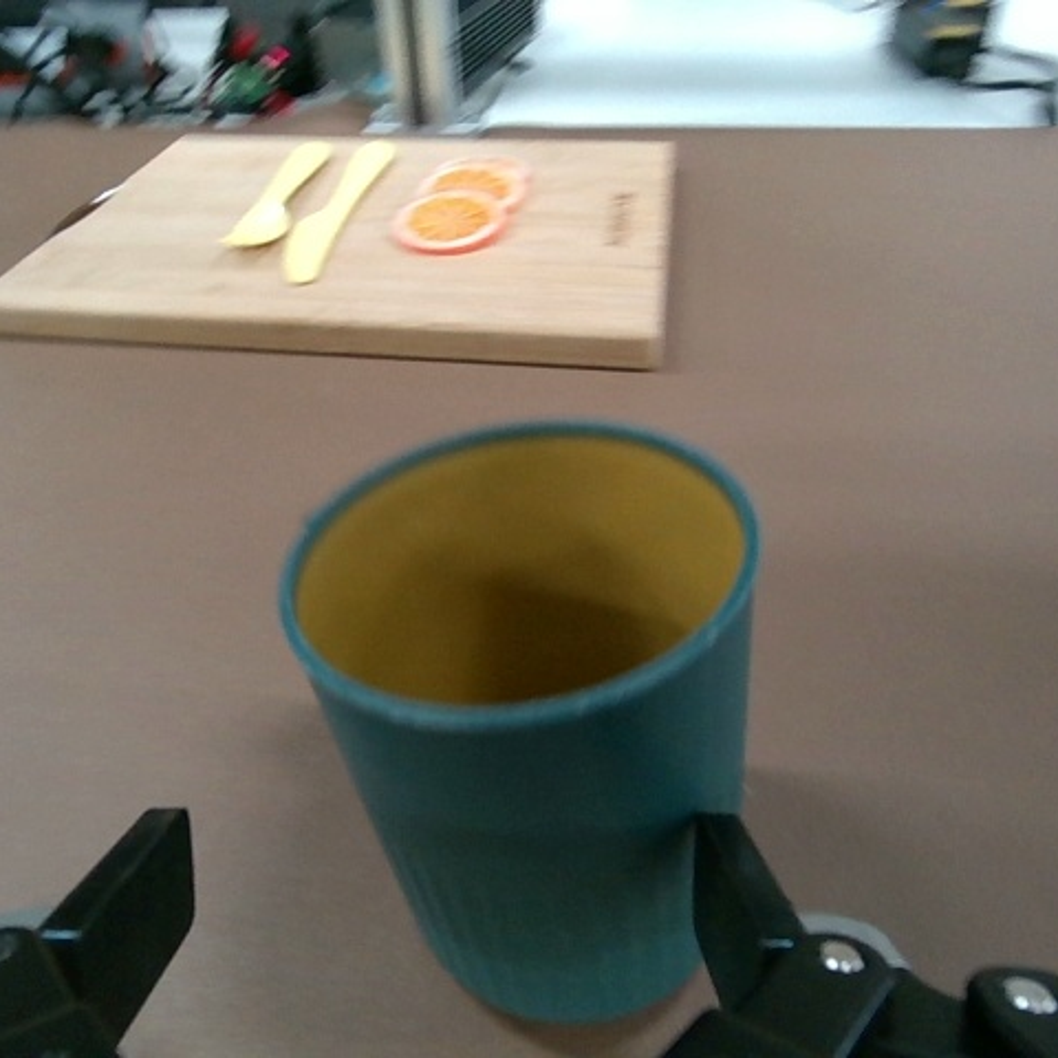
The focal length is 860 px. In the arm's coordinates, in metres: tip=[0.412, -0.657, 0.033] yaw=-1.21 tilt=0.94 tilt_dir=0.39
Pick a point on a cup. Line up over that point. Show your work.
Cup: pixel (516, 607)
Where the gripper would land: (458, 949)
Error right in the image ≈ 0.016 m
Error up in the image ≈ 0.046 m
Image right, in the arm's axes = (cos(yaw), sin(yaw)) = (cos(-1.21), sin(-1.21)) = (0.353, -0.936)
Image up, in the arm's axes = (-sin(yaw), cos(yaw)) = (0.936, 0.353)
Move = error right × image right + error up × image up = 0.016 × (0.353, -0.936) + 0.046 × (0.936, 0.353) = (0.049, 0.001) m
Target = tip + move = (0.412, -0.657) + (0.049, 0.001) = (0.461, -0.656) m
Distance to move = √(0.049² + 0.001²) = 0.049 m
Lined up already (within 0.02 m)? 0.049 ≥ 0.02, so no
